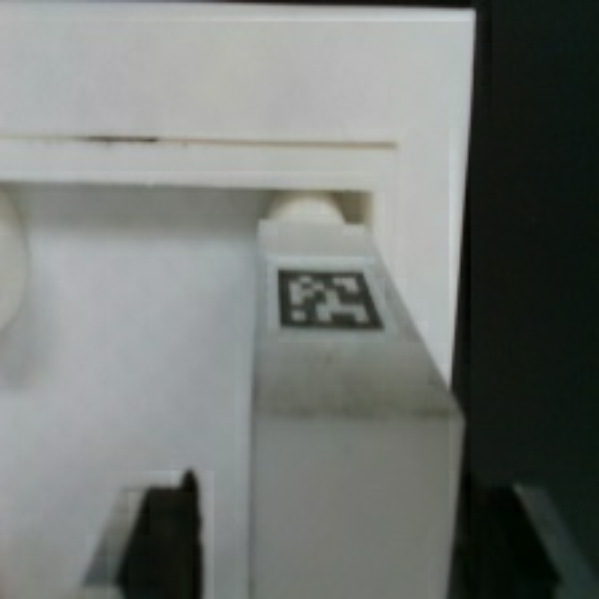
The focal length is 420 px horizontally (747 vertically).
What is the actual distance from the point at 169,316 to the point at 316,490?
4.33 inches

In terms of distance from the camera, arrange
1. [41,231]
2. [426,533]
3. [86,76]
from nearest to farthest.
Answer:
[426,533], [86,76], [41,231]

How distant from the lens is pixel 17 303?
15.0 centimetres

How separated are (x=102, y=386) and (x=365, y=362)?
5.00 inches

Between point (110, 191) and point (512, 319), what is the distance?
15.1 cm

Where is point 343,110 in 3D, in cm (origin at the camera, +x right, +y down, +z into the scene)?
(1.1, -2.9, 12.0)

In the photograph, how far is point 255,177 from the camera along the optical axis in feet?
0.40

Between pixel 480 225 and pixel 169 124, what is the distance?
0.362ft

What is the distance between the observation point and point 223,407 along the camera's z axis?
165mm

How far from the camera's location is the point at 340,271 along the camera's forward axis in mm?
100

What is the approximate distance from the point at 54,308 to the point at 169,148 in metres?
0.07

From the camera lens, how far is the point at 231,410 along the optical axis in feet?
0.54

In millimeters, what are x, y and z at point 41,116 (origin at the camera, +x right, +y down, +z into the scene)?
(-73, -28, 117)

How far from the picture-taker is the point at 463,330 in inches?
6.46

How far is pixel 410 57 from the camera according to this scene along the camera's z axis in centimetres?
11.8

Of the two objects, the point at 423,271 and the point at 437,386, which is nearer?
the point at 437,386

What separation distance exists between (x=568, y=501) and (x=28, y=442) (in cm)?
22.0

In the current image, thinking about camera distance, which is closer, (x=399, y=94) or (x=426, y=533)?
(x=426, y=533)

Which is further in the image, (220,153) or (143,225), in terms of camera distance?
(143,225)

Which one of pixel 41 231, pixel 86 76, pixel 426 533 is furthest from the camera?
pixel 41 231

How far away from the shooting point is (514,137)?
151mm

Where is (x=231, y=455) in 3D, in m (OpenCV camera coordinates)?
(-0.029, 0.036, 0.169)

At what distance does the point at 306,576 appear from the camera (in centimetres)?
6.3
